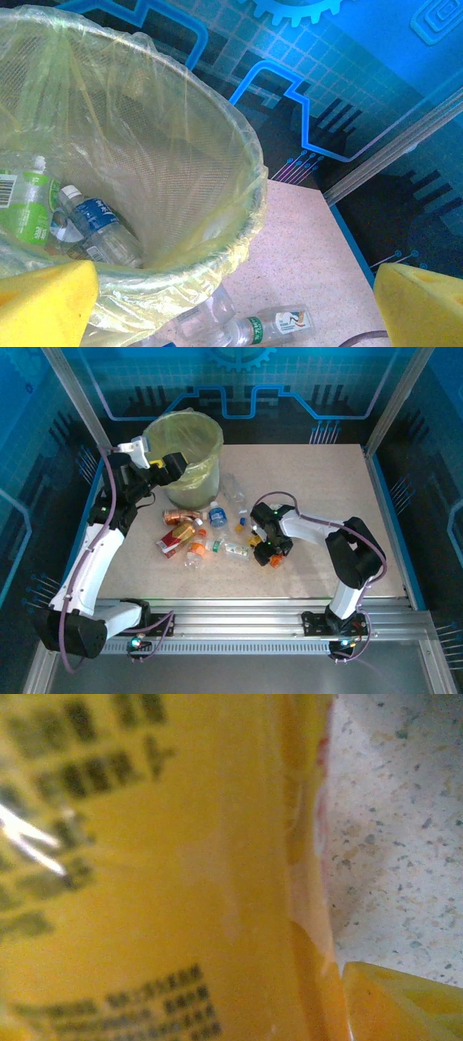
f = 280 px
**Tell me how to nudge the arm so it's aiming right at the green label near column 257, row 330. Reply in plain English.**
Move 35 millimeters to the right and 343 millimeters down to align with the green label near column 257, row 330.

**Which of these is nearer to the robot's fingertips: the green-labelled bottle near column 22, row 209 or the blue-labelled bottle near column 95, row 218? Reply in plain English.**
Closest is the green-labelled bottle.

